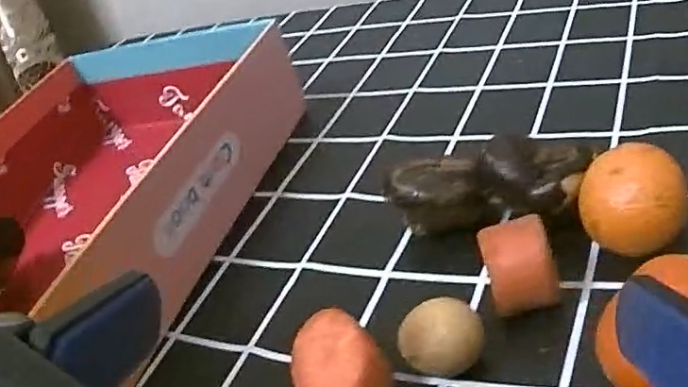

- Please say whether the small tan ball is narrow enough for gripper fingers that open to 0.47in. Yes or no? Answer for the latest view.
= no
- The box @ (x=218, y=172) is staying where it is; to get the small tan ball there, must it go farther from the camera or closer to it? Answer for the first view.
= farther
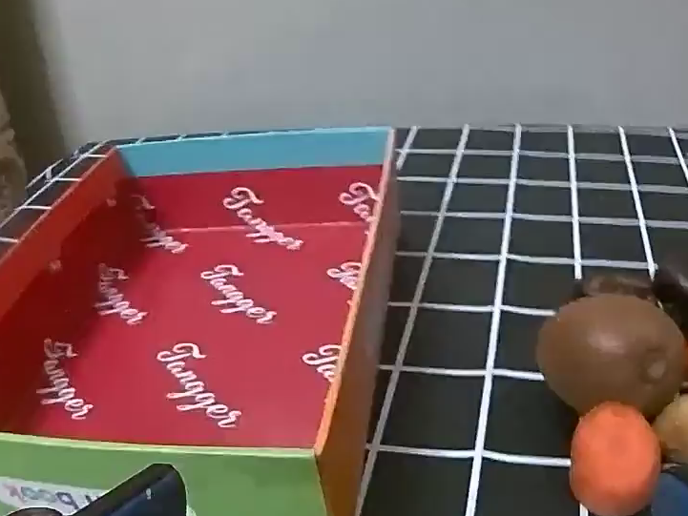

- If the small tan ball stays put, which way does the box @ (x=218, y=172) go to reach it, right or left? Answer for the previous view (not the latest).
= right
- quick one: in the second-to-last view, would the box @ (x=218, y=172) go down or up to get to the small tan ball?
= down
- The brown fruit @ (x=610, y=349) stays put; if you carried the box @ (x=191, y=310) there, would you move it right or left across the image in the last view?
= right
